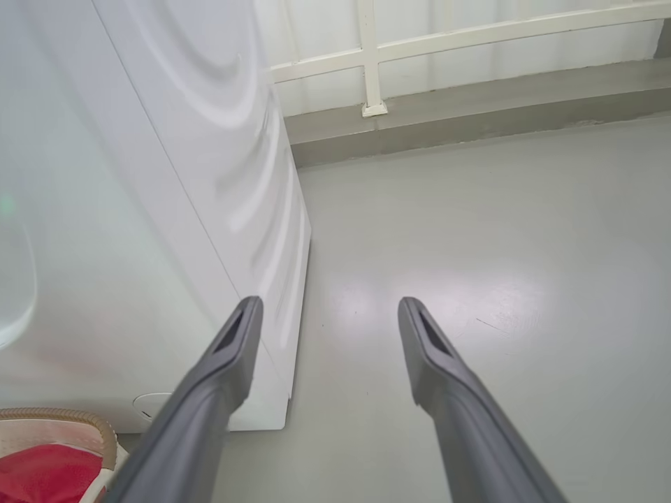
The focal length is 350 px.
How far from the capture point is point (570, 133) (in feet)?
3.31

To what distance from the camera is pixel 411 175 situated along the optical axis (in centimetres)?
98.2

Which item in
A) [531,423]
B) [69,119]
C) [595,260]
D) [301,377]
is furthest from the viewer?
[595,260]

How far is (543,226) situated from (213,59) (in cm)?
67.1

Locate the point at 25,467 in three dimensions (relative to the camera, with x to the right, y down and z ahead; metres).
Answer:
(-0.338, 0.235, 0.328)

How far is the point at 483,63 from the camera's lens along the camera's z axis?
46.51 inches

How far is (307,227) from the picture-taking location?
30.76 inches

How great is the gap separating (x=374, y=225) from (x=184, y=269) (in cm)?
60.9

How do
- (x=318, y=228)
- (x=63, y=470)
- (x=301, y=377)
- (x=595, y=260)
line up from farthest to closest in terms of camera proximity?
(x=318, y=228)
(x=595, y=260)
(x=301, y=377)
(x=63, y=470)

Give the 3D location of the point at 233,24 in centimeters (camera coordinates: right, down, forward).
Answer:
(-12.5, -27.8, 43.2)

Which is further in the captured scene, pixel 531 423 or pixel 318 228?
pixel 318 228

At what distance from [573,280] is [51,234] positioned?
710 mm

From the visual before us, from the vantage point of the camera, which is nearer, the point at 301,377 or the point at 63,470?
the point at 63,470

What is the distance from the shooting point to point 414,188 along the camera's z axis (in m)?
0.92

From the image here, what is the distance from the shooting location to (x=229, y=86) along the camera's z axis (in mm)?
392

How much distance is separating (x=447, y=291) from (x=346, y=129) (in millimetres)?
678

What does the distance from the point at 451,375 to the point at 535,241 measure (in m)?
0.71

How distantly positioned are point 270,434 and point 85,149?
41.8 centimetres

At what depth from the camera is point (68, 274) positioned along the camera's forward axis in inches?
9.85

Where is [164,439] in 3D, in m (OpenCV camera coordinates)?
(-0.031, 0.034, 0.058)

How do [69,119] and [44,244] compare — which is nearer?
[69,119]

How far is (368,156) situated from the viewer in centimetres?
111.2

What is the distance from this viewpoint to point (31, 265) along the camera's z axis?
252 mm
